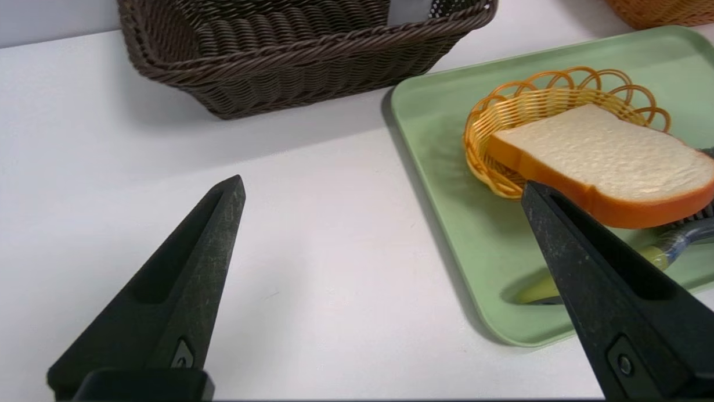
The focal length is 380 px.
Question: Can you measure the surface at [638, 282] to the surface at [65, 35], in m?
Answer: 0.542m

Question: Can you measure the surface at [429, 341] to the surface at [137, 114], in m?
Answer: 0.343m

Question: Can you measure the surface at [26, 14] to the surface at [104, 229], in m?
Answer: 0.258m

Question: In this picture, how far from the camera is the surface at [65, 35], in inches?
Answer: 16.0in

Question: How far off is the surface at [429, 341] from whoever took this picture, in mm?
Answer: 281mm

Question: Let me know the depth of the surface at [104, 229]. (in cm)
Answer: 31.0cm

